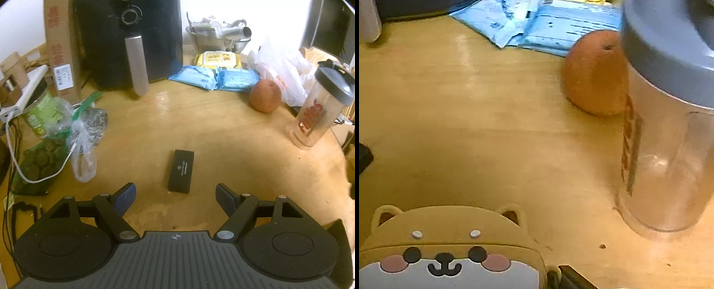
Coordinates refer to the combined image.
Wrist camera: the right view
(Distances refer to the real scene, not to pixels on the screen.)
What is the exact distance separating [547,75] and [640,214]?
0.20 metres

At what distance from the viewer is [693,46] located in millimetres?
166

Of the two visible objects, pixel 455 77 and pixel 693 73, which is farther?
pixel 455 77

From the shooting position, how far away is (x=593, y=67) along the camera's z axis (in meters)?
0.35

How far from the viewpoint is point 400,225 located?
120mm

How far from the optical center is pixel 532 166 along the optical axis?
1.157ft

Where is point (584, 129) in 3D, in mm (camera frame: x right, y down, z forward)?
(45, -14, 376)

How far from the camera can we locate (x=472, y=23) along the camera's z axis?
48.8 centimetres

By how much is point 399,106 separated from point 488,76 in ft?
0.33

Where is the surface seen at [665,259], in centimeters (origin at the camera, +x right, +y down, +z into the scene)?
(10.0, 8.3, 28.8)

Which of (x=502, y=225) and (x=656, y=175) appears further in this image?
(x=656, y=175)

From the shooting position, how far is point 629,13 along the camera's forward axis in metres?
0.19

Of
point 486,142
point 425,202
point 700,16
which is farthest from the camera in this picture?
point 486,142

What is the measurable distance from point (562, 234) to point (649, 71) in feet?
0.54

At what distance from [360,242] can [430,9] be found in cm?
33.3

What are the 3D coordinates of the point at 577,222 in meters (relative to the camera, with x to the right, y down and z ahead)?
(0.033, 0.060, 0.314)

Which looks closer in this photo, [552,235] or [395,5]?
[552,235]

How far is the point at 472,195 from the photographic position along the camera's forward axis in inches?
13.25

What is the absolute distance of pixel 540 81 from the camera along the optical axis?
0.42 m

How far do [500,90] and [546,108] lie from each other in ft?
0.18

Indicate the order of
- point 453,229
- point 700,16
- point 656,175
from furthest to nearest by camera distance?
1. point 656,175
2. point 700,16
3. point 453,229

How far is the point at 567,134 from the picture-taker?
37.3 centimetres

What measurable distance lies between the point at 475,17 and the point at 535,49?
94 mm
